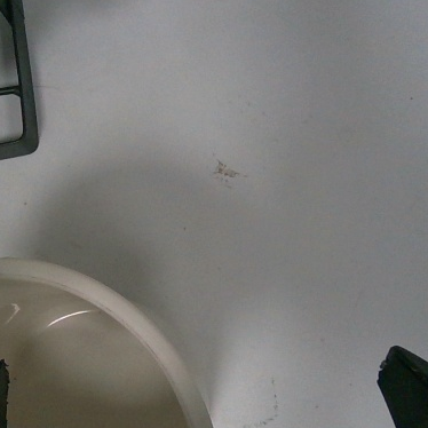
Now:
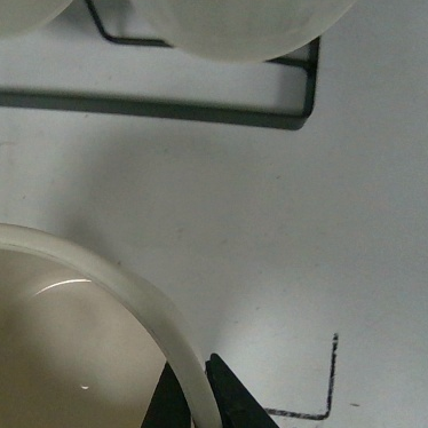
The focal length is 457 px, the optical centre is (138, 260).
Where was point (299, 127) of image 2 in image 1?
[35, 148]
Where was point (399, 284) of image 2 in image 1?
[165, 276]
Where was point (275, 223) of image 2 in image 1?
[32, 249]
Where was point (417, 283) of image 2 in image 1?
[182, 270]
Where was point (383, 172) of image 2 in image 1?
[124, 168]
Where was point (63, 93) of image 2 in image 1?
out of view
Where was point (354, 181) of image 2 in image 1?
[97, 186]
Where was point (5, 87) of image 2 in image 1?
out of view
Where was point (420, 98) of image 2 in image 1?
[142, 88]
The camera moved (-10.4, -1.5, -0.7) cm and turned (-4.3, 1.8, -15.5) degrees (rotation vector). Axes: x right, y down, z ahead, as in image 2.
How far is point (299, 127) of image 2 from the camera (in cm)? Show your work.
In image 1: (35, 148)
Lens distortion: small
Without the rotation = (35, 148) rotated by (4.3, -1.8, 15.5) degrees = (57, 84)
Shift in x = 57 - 299 = -242 px
Pixels from centre = 57 - 138 = -81 px
Depth = (focal length * move right - pixels from centre * move ahead) / shift = (457 * (-10.4) - (-81) * (-0.7)) / (-242) = (-4752.8 - 56.7) / (-242) = -4809.5 / (-242) = 19.9 cm
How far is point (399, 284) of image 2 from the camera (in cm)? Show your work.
In image 1: (165, 276)
Lens distortion: small
Without the rotation = (165, 276) rotated by (4.3, -1.8, 15.5) degrees = (150, 247)
Shift in x = 150 - 399 = -249 px
Pixels from centre = 150 - 138 = 12 px
Depth = (focal length * move right - pixels from centre * move ahead) / shift = (457 * (-10.4) - 12 * (-0.7)) / (-249) = (-4752.8 - (-8.4)) / (-249) = -4744.4 / (-249) = 19.1 cm
